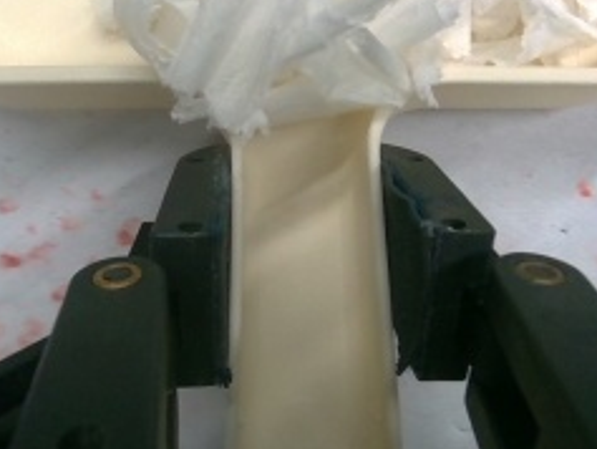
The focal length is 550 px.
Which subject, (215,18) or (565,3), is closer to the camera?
(215,18)

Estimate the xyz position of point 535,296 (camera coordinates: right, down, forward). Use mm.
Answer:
(28, 9, 67)

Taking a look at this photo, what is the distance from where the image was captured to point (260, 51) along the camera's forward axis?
76mm

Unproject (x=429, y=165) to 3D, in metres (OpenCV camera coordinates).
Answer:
(0.021, -0.010, 0.091)

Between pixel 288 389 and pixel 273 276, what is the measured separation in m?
0.020

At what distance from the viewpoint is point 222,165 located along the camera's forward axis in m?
0.089

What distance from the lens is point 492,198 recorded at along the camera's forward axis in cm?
11.9

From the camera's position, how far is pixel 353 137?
3.69 inches

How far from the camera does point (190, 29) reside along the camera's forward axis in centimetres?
7.5

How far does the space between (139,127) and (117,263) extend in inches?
2.01

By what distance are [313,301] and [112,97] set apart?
4.9cm

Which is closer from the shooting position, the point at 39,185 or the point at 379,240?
the point at 379,240

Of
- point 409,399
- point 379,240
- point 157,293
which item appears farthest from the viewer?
point 409,399

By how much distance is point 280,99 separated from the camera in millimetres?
80

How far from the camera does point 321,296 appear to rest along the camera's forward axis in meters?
0.097

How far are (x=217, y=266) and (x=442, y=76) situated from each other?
0.047 meters

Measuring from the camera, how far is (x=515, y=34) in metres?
0.098

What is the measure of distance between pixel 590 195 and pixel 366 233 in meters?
0.059

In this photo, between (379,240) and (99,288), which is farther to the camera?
(379,240)

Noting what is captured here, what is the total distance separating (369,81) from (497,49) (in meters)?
0.030

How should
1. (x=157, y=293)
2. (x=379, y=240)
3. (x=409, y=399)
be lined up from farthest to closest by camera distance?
(x=409, y=399), (x=379, y=240), (x=157, y=293)

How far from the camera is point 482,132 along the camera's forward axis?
121mm

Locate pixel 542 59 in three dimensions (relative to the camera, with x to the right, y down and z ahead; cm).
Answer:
(4.3, -2.9, 9.9)
